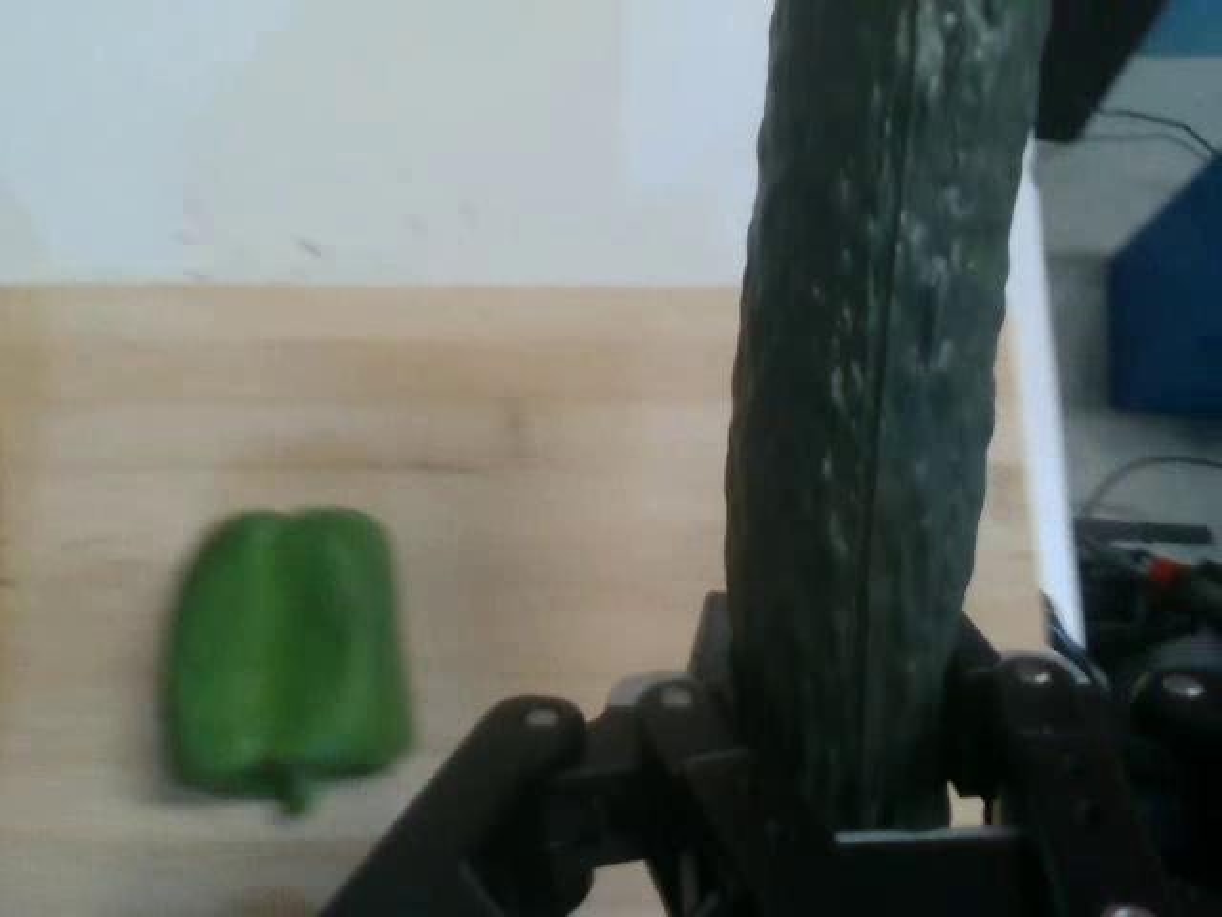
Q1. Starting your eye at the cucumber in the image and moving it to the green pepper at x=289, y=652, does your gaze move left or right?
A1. left

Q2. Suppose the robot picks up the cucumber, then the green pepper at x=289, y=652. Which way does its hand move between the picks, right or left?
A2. left

